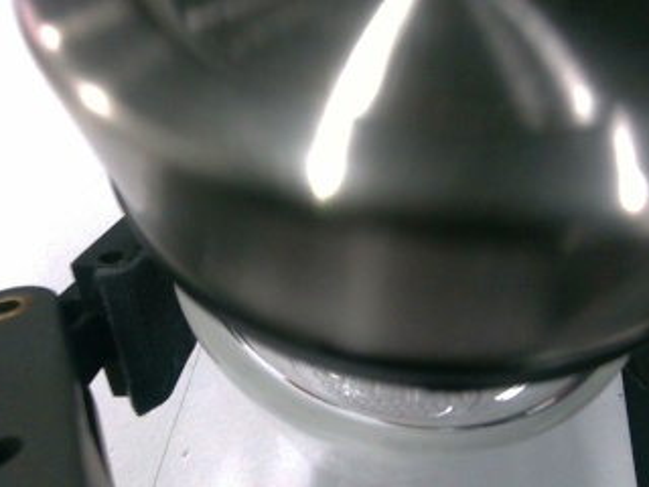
The spot at pixel column 35, row 250 lies at roughly 9.4 inches from the camera.
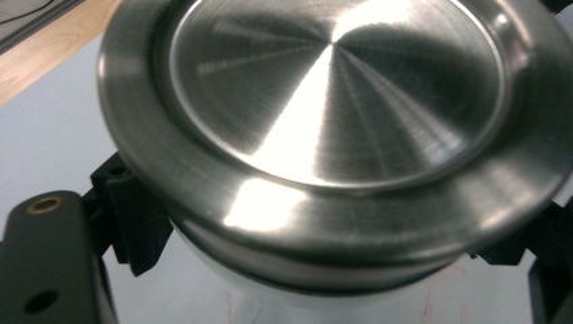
The spot at pixel column 220, row 296 lies at roughly 7.6 inches from the camera.
